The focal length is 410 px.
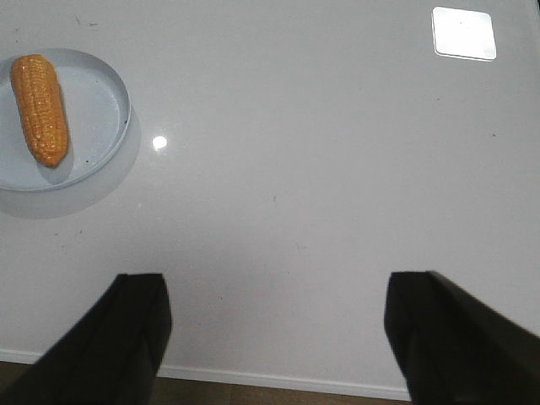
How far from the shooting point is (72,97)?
48.8 centimetres

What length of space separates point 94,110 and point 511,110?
1.661 feet

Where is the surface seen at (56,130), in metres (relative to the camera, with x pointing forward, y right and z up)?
(0.434, -0.219, 0.065)

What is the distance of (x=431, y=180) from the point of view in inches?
18.65

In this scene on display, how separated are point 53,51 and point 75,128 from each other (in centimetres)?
10.9

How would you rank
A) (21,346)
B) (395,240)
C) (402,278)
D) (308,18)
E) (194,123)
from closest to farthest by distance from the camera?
(402,278)
(21,346)
(395,240)
(194,123)
(308,18)

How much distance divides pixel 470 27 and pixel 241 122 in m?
0.355

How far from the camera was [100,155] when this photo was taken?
0.459 metres

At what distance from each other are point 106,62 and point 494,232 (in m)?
0.491

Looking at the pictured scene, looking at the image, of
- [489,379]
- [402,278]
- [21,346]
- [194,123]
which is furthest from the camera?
[194,123]

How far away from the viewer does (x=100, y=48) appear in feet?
1.712

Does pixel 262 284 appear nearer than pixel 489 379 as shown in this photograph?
No

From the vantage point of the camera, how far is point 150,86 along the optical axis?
0.502 meters

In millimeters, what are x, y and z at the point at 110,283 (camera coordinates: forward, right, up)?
(402, -151, -87)

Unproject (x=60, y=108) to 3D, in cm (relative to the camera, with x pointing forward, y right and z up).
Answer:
(45.4, -22.4, 9.1)

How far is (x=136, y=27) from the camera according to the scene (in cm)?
54.0

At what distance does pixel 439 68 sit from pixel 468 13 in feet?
0.394

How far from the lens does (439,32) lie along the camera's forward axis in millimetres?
572

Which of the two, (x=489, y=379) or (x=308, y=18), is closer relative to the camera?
(x=489, y=379)

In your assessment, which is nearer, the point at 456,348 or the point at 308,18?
the point at 456,348

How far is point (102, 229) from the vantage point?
1.391 feet

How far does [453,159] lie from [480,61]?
0.164 metres

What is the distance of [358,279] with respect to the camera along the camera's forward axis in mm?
420
